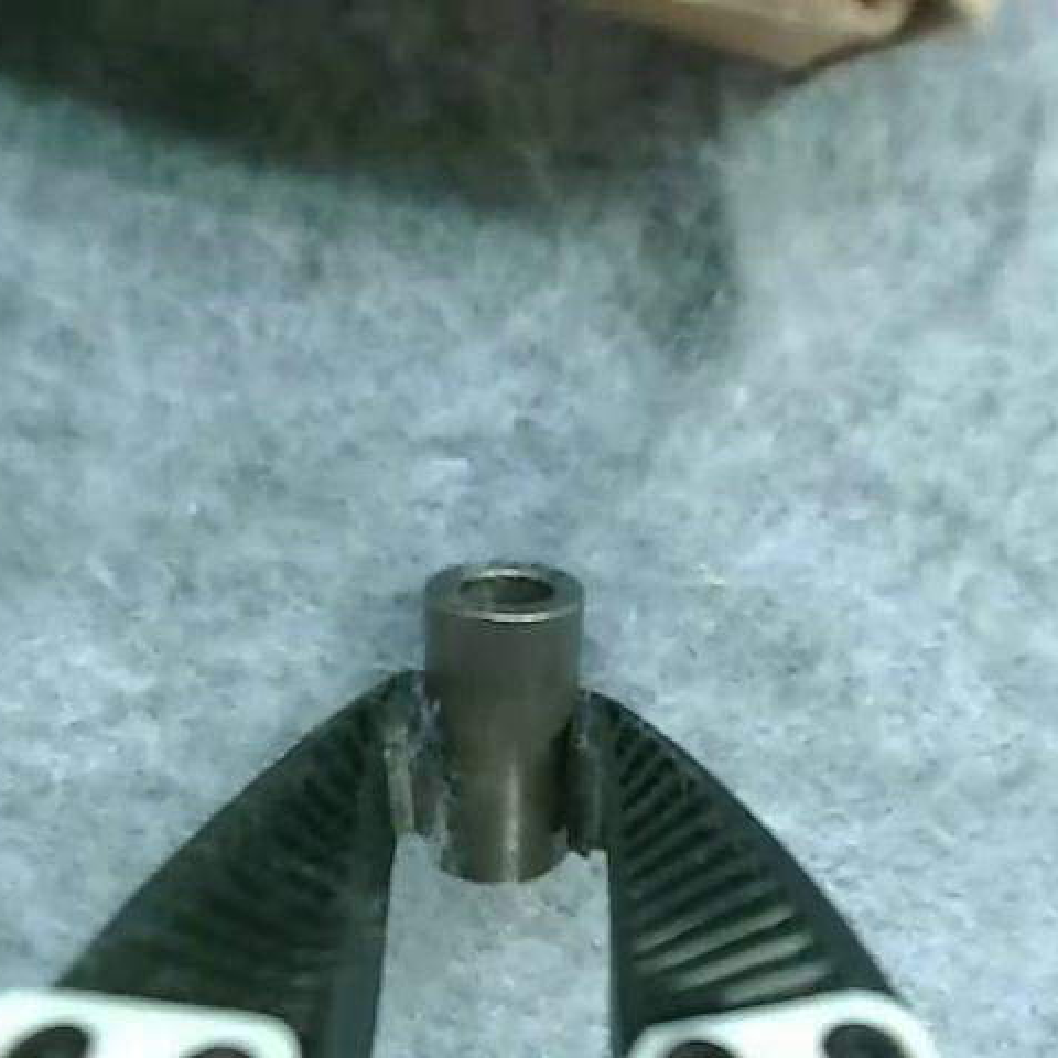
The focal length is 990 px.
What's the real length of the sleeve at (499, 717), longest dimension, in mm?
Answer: 37 millimeters.
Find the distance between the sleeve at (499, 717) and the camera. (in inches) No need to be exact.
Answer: 4 inches.
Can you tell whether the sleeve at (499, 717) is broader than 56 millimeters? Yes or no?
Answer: No.
